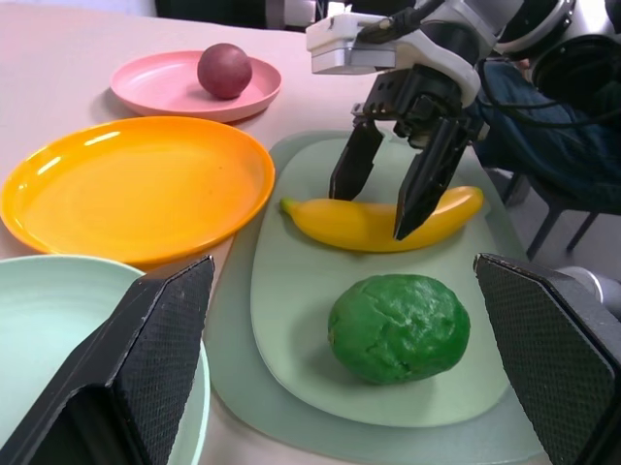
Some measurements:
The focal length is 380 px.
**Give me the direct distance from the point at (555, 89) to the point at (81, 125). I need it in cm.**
~45.7 cm.

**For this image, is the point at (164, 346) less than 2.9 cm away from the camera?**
No.

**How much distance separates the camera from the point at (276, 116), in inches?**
~17.2 in.

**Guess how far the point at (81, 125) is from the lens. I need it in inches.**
~15.3 in.

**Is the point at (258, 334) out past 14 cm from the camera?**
Yes.

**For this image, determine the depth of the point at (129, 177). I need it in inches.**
~12.8 in.

